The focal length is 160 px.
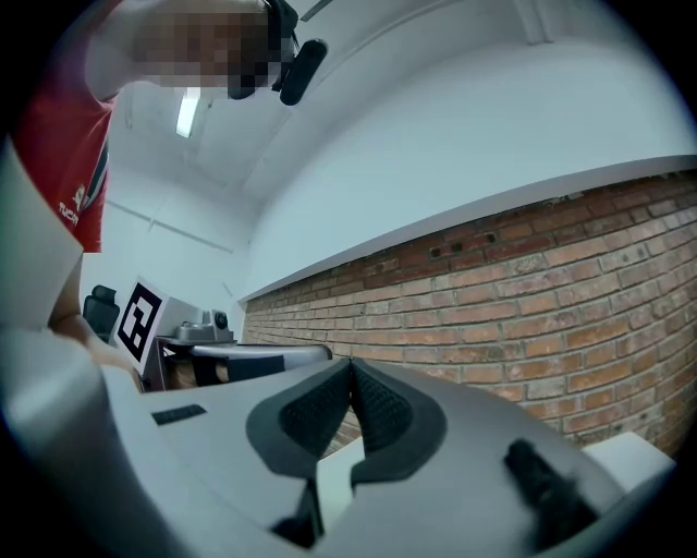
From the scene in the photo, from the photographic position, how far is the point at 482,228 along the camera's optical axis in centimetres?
46.2

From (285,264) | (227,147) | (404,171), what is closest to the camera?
(404,171)

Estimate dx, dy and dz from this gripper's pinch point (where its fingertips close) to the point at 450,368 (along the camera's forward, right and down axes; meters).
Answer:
(0.314, 0.306, 0.220)

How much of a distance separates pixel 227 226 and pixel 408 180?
2.74 meters

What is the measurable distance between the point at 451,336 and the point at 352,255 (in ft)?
1.66

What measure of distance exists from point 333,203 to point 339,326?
2.204 ft

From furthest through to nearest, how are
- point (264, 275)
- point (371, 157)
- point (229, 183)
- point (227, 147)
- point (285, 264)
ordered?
1. point (229, 183)
2. point (227, 147)
3. point (264, 275)
4. point (285, 264)
5. point (371, 157)

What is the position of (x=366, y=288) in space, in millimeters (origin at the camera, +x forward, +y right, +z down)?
(738, 66, 42)

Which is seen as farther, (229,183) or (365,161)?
(229,183)

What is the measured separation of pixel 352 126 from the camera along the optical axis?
113.3 cm

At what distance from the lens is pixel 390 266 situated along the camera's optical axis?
68.5 centimetres

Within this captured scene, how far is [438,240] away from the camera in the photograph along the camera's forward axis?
56.8 cm

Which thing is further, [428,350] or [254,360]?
[428,350]

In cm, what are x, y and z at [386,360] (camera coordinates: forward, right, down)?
(57.1, 12.8, 30.3)

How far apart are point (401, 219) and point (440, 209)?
135 millimetres

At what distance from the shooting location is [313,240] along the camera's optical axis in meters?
0.91

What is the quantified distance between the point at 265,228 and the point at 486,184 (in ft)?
7.11

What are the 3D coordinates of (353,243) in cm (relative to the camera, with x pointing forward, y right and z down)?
(66.6, 0.7, -14.5)

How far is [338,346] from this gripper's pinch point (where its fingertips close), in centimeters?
69.7

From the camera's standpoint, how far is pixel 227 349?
0.309 ft

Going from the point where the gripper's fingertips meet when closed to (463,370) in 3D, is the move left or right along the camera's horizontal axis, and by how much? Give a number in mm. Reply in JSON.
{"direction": "right", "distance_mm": 336}

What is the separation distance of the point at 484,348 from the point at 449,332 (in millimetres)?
114

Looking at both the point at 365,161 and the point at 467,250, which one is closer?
the point at 467,250

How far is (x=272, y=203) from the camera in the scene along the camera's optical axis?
6.908ft

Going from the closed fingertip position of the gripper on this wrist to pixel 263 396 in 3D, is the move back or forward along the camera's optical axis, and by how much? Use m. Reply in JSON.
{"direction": "back", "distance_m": 0.054}

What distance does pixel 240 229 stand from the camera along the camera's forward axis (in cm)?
231.1

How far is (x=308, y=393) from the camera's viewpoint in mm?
63
